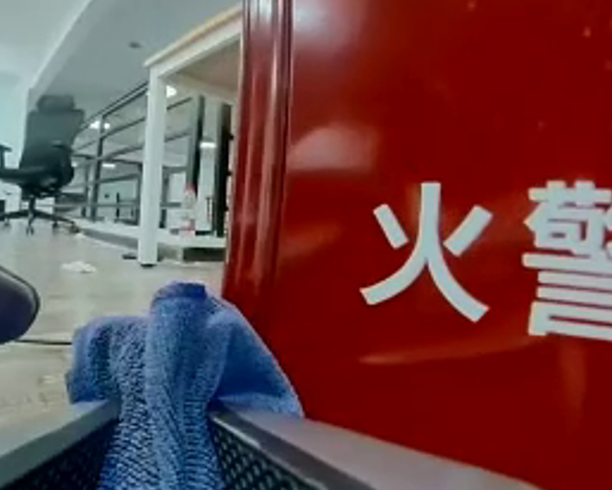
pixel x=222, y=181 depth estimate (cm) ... 161.4
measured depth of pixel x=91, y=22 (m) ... 2.760
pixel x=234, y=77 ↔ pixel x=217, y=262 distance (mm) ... 713
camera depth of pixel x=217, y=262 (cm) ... 141.8
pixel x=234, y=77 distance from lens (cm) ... 114.7
